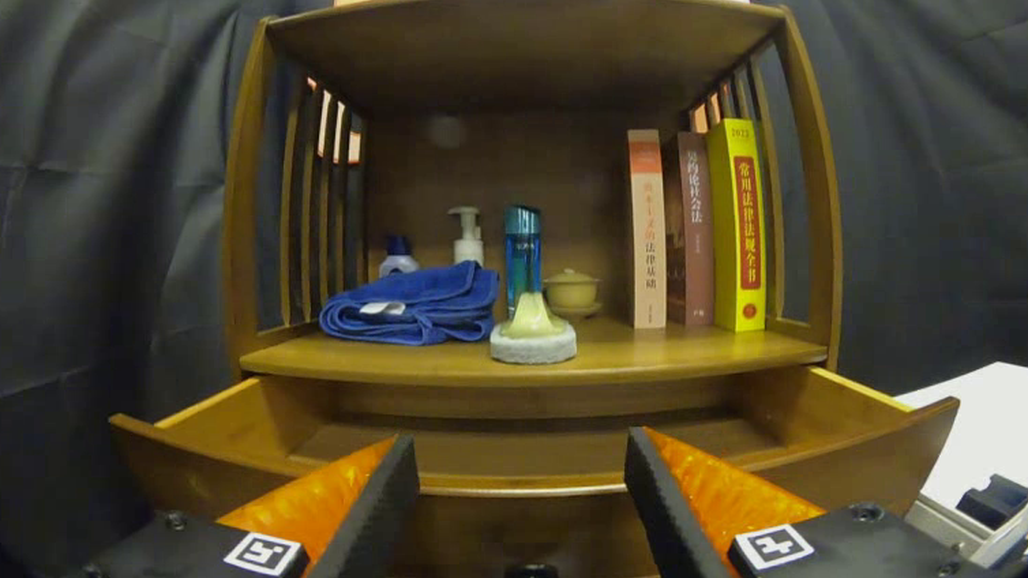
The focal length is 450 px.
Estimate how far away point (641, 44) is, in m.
0.45
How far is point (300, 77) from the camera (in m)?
0.47
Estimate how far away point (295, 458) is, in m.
0.37
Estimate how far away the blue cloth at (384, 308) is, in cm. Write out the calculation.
Actual size ≈ 19.8 cm
Edge pixels: (321, 314), (495, 298)
Size in the image = √((495 − 321)² + (314 − 298)²) = 175 px
Depth = focal length × actual size ÷ size in the image = 450 × 19.8 ÷ 175 = 50.9 cm
